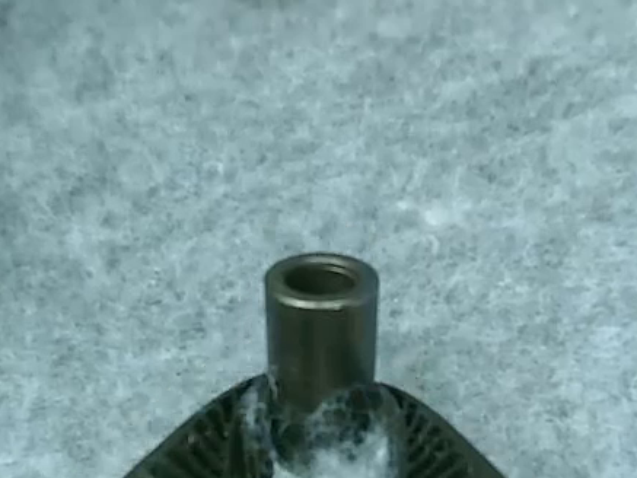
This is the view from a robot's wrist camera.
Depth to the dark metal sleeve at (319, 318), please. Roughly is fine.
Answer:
Roughly 10 centimetres
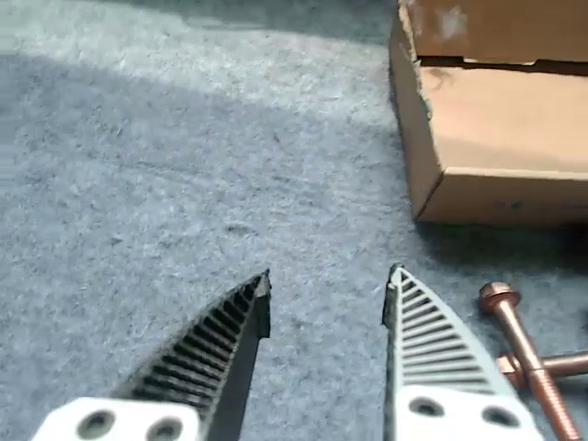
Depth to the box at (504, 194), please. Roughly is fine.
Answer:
Roughly 20 centimetres
